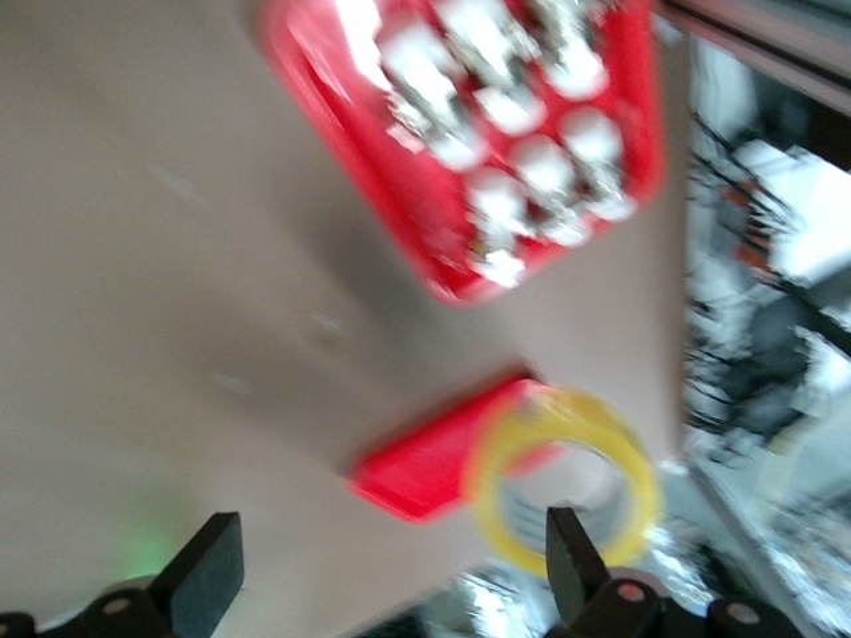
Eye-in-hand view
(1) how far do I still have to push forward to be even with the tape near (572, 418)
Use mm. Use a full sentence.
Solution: The fingertips would draw level with the tape near (572, 418) after a forward move of 141 millimeters.
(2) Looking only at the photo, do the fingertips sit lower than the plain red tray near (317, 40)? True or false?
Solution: True.
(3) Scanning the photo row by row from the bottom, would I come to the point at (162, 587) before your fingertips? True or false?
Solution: True.
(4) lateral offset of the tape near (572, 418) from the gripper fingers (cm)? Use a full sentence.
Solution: For the fingers to line up with the tape near (572, 418), the hand should shift 9 centimeters right.
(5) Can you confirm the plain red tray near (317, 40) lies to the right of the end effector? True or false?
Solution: false
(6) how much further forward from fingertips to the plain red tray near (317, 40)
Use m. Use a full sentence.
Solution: Only counting the approach direction, the plain red tray near (317, 40) is forward of the fingertip plane by 0.21 meters.
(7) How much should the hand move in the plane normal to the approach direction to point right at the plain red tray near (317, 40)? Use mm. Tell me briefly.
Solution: You'd move 68 millimeters left and 242 millimeters up.
